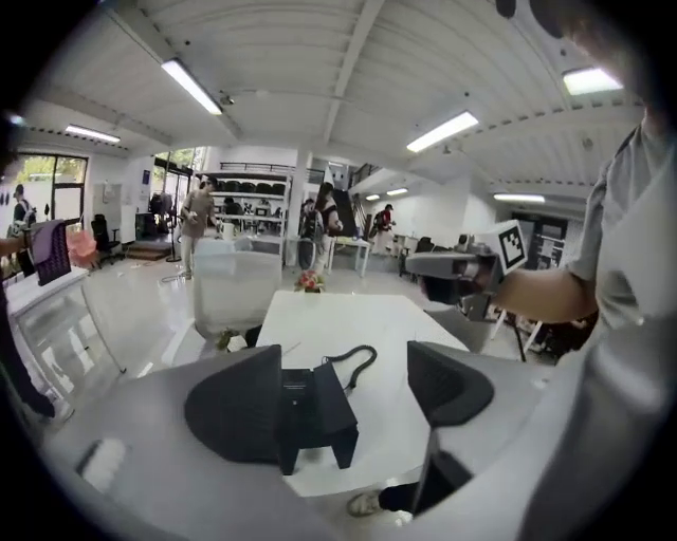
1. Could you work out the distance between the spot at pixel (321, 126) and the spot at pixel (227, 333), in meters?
3.445 m
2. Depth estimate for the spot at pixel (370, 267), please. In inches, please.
154.6 in
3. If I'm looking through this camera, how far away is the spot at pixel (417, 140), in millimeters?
1758 mm
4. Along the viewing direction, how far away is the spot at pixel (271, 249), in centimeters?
321.4 cm
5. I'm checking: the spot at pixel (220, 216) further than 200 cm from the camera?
Yes
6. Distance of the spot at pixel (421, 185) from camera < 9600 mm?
Yes
